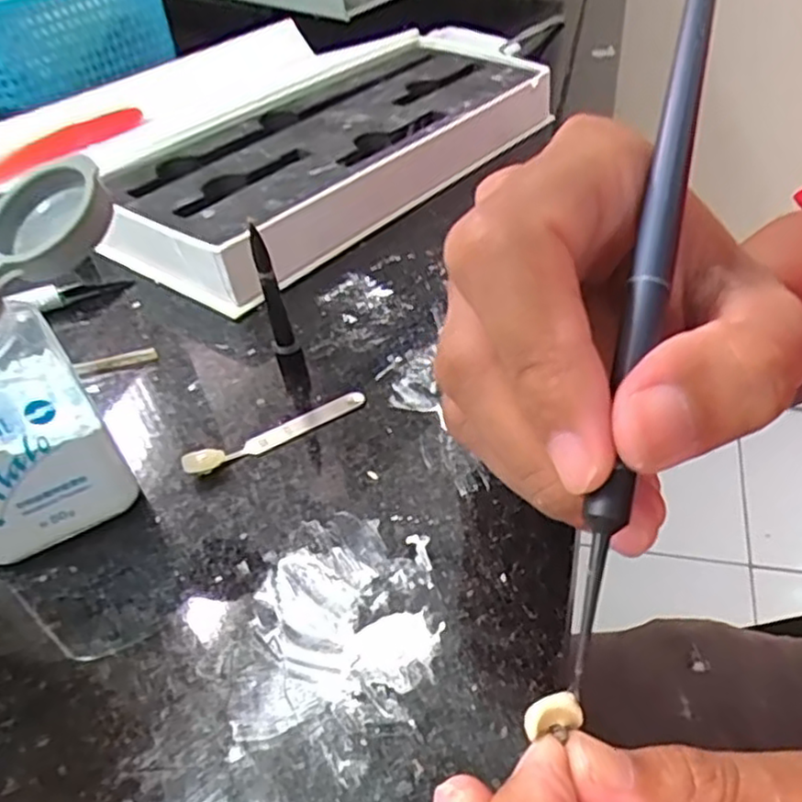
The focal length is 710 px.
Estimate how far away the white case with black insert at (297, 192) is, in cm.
31.7
